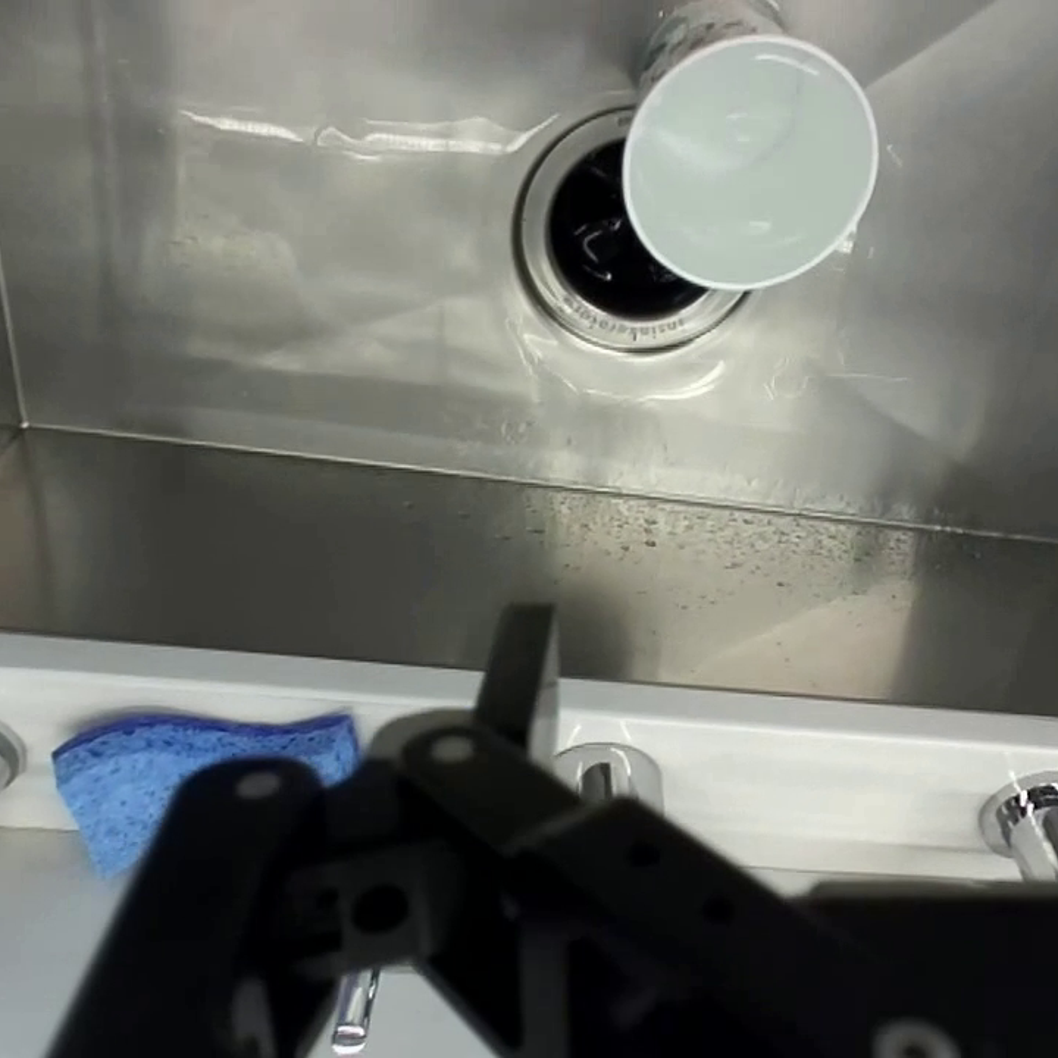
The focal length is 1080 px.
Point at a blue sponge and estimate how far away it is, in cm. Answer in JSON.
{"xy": [132, 758], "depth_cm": 39.7}
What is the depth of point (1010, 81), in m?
0.47
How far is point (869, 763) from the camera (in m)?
0.46
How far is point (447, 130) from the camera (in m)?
0.47
